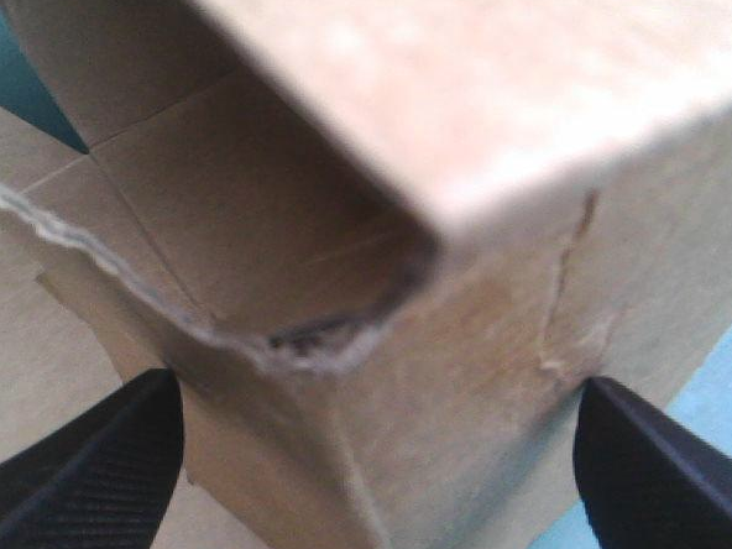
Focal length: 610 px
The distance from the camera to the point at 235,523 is 0.221m.
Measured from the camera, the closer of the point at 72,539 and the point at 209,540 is the point at 72,539.
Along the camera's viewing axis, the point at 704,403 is 0.222m out.
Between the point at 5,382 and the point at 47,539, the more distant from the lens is the point at 5,382.
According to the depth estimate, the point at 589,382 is 0.116m from the camera.
